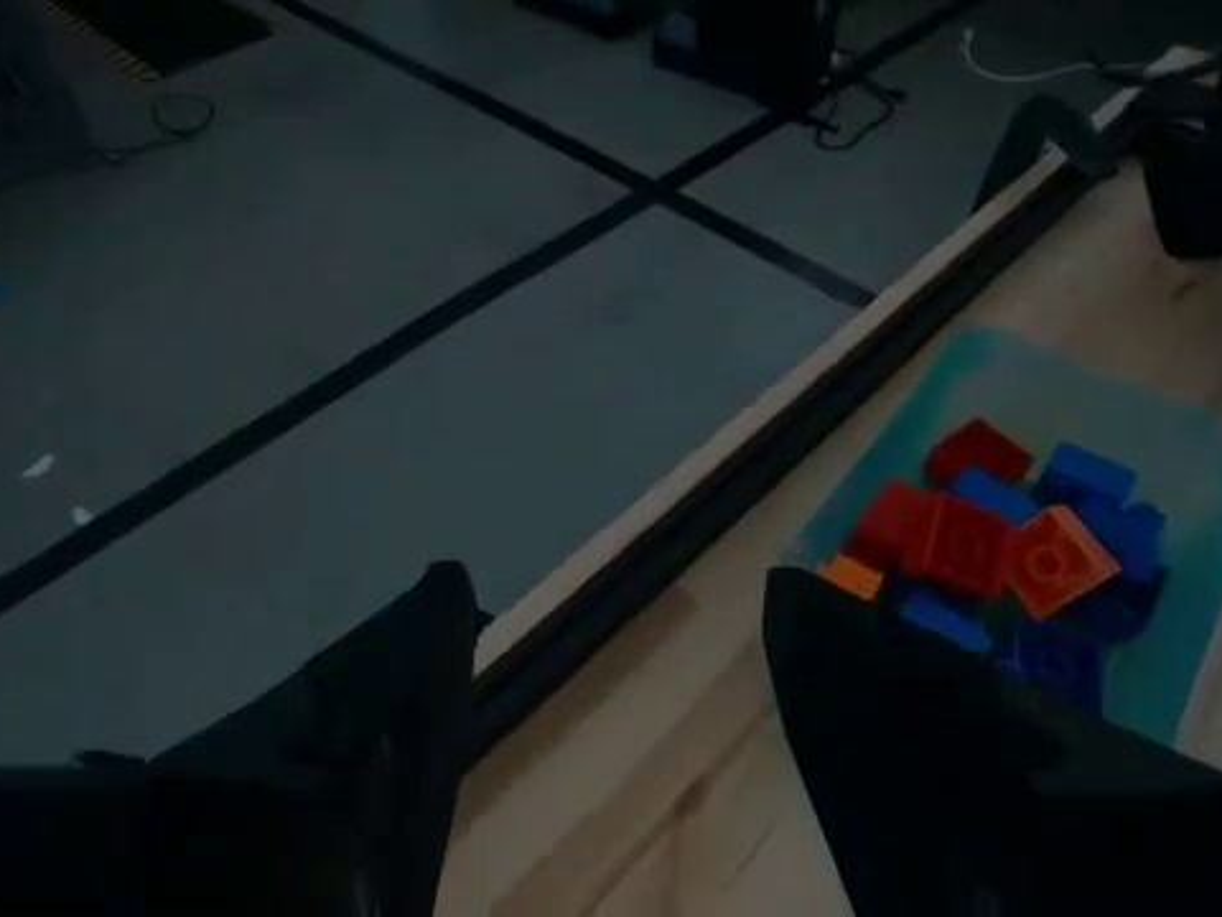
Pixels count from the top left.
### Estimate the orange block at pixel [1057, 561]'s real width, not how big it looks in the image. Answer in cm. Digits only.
3.4

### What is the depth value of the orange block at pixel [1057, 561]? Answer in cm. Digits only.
31.0

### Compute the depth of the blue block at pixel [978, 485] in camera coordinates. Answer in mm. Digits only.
345

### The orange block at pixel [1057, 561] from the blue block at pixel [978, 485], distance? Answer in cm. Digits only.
4.7

